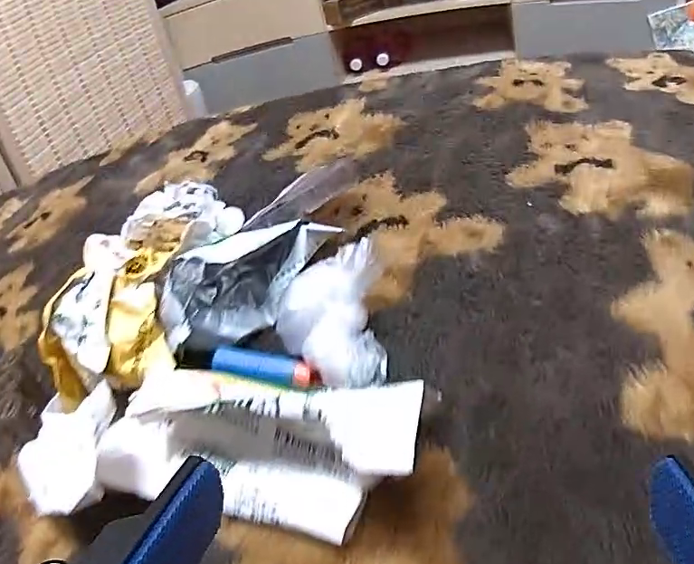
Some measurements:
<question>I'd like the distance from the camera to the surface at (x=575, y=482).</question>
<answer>~16.2 cm</answer>
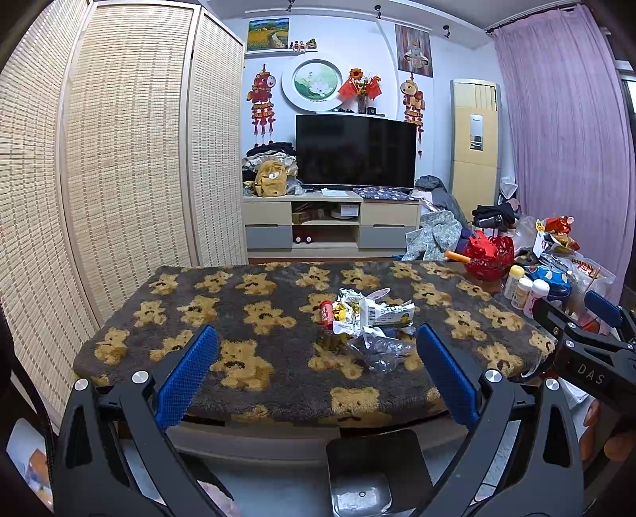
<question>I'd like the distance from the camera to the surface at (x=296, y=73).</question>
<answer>~178.8 cm</answer>
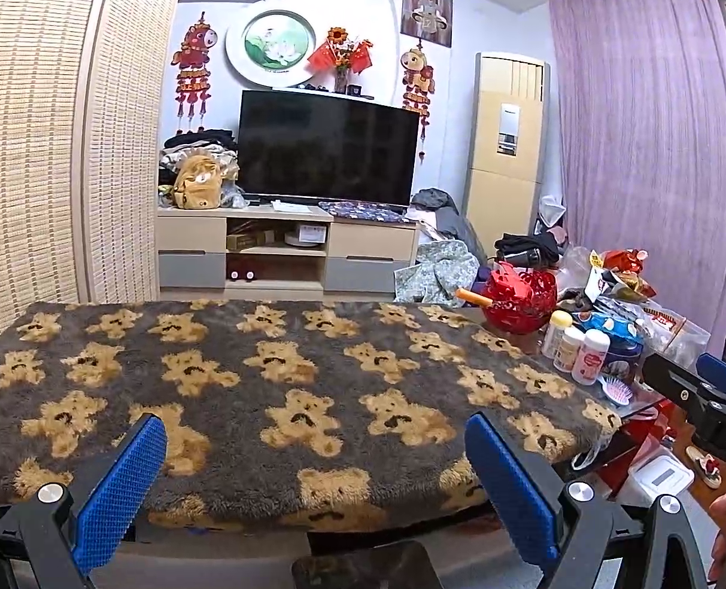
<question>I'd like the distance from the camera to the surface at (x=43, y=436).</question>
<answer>~29.4 cm</answer>
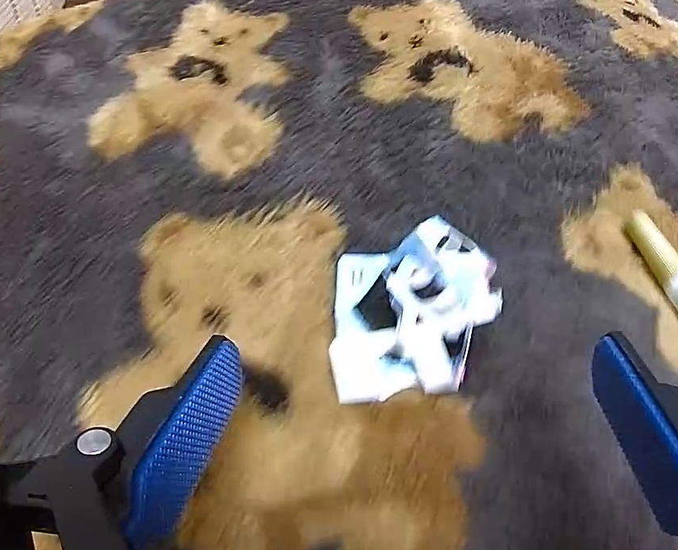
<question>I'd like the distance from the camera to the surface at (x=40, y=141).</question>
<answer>~20.1 cm</answer>
